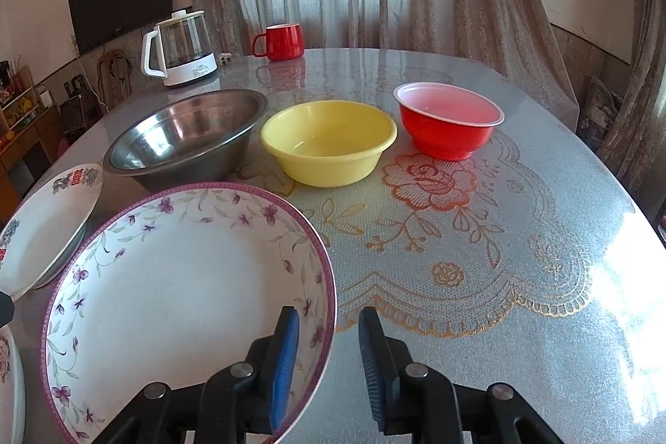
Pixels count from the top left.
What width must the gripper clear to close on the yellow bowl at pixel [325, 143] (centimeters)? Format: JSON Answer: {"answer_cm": 10.1}
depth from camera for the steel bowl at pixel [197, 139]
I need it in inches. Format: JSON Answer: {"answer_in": 11.4}
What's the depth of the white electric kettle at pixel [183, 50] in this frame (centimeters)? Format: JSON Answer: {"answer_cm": 47.9}
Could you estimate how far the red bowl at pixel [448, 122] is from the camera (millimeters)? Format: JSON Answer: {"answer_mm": 216}
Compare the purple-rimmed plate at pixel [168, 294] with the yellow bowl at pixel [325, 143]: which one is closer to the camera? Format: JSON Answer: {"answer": "purple-rimmed plate"}
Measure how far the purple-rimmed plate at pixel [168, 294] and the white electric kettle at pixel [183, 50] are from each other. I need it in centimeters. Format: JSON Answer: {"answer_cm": 58.7}
